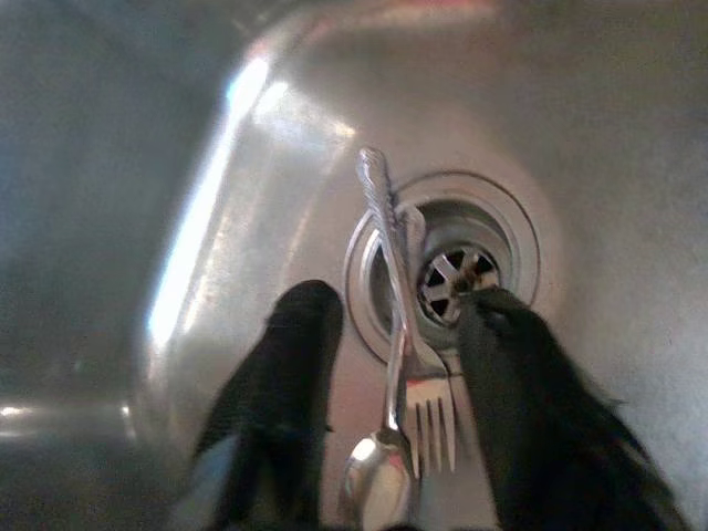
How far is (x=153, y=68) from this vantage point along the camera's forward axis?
277mm

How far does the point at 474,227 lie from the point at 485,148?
0.130 ft

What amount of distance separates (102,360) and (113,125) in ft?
0.475

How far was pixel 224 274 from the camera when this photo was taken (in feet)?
0.985

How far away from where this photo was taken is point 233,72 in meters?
0.305

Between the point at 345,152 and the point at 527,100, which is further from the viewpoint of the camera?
the point at 345,152

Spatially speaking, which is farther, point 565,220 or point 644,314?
point 565,220

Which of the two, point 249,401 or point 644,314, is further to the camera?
point 644,314

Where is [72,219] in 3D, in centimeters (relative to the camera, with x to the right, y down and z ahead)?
(-17.0, -2.8, 26.8)

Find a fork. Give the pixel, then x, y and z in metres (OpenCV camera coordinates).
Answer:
(431, 415), at (0.031, 0.061, 0.186)

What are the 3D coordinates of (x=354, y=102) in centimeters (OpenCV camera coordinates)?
(-0.1, -10.0, 27.3)

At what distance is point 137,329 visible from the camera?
0.298m

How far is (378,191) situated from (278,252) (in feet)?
0.265

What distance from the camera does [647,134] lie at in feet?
0.570

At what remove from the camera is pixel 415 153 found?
0.248 metres

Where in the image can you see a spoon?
(371,487)

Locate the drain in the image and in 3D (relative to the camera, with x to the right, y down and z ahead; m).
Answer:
(459, 278), at (0.052, 0.006, 0.226)

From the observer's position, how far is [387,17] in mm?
257

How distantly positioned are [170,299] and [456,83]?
22.6 cm

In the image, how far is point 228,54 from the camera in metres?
0.300
